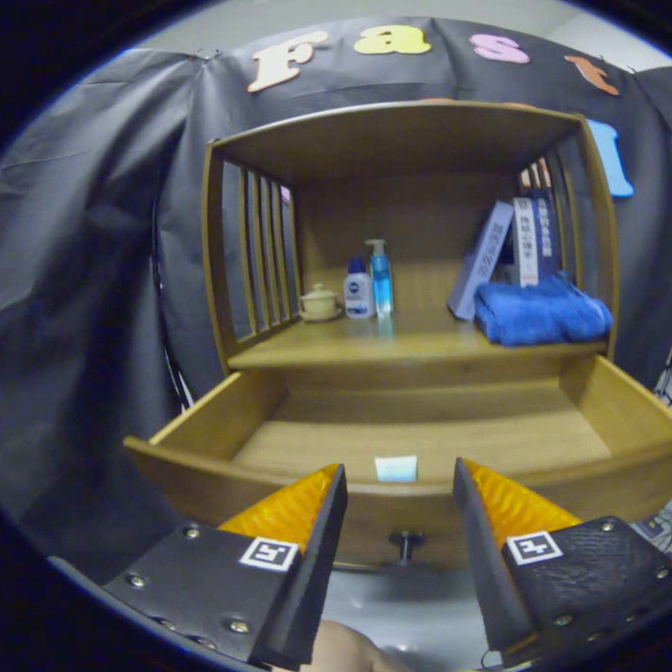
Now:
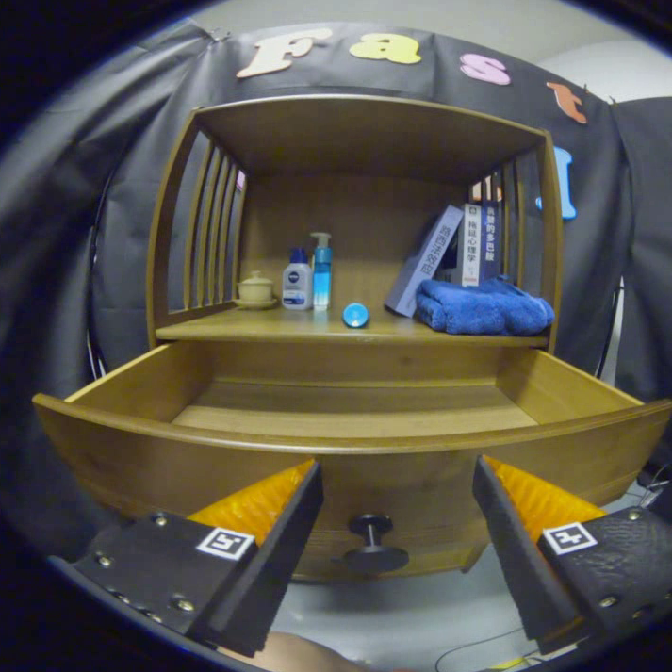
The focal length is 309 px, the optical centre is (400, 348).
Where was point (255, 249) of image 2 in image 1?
[315, 259]
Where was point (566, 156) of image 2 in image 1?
[610, 132]
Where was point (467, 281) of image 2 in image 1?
[525, 279]
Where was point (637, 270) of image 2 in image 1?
out of view
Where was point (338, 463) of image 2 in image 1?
[373, 497]
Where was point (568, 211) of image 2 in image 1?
[625, 190]
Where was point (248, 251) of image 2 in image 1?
[308, 262]
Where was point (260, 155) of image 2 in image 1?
[298, 169]
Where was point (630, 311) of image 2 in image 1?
out of view
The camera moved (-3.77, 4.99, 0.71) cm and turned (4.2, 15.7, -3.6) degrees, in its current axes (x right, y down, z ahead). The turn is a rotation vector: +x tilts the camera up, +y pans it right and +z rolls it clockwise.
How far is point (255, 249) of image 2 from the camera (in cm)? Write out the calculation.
Match in image 1: (315, 259)
Lens distortion: too large to triangulate
Depth ≈ 62.6 cm
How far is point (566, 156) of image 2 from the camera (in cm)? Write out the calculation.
Match in image 1: (610, 132)
Lens distortion: too large to triangulate
Depth ≈ 71.3 cm
